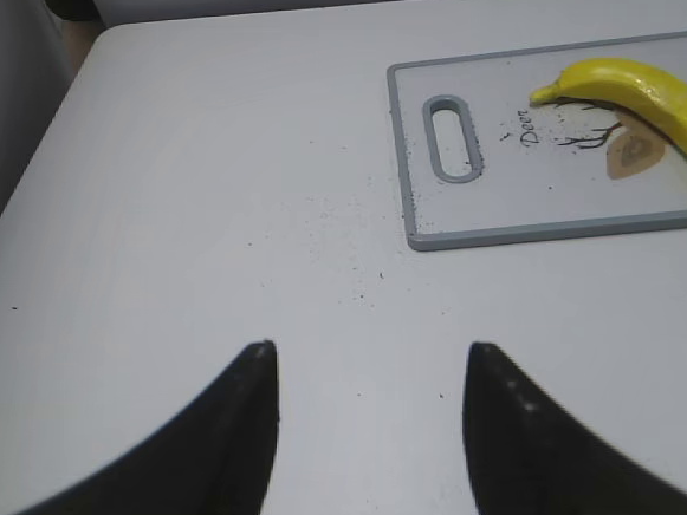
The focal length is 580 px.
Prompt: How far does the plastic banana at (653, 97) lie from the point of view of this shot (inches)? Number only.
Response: 17.5

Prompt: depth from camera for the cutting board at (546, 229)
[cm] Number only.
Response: 41.1

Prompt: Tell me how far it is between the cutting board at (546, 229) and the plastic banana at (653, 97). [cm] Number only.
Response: 14.5

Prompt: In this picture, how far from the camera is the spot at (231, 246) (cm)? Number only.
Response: 44.4

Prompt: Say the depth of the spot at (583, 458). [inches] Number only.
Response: 3.1

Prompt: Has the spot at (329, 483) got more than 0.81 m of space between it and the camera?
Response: No

